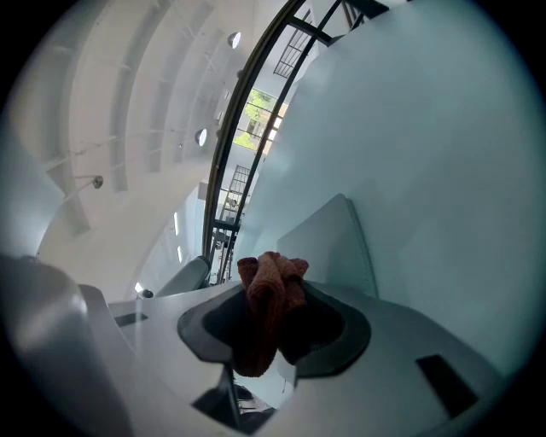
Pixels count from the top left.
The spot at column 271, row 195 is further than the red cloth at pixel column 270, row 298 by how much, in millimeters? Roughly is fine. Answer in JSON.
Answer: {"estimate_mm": 304}
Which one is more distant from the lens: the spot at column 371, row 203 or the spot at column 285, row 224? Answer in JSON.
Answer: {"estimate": "spot at column 285, row 224"}
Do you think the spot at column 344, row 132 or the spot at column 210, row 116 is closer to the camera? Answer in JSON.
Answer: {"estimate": "spot at column 344, row 132"}
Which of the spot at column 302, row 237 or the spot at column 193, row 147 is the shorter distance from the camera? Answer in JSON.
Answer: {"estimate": "spot at column 302, row 237"}
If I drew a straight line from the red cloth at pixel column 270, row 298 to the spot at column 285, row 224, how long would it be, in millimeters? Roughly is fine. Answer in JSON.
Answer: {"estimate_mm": 184}
